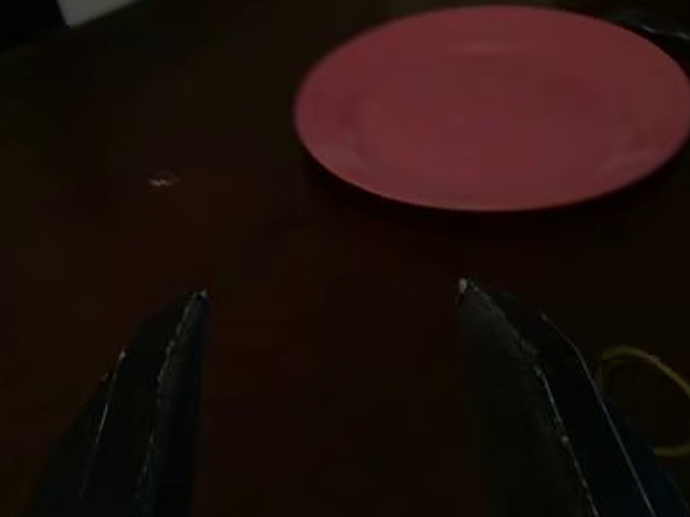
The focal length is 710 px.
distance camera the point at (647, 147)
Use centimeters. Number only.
36.0
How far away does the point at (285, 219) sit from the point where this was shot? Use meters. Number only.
0.352
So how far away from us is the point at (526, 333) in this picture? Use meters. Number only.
0.091
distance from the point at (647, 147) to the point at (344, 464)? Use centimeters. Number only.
22.4
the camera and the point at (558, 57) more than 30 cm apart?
yes
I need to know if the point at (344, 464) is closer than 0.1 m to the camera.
no
